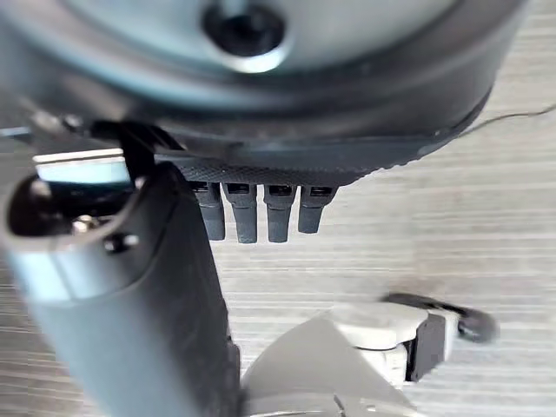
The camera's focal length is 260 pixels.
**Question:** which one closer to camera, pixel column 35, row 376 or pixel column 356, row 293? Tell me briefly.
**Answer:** Closer: pixel column 356, row 293

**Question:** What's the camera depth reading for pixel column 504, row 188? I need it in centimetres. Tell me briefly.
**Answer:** About 57.7 centimetres from the camera.

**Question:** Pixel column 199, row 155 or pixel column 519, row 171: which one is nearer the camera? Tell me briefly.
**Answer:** Pixel column 199, row 155, it seems.

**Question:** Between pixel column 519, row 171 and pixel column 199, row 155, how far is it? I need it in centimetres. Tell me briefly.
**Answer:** That's roughly 76.3 centimetres.

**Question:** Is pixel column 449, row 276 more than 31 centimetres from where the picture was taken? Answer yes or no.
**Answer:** Yes

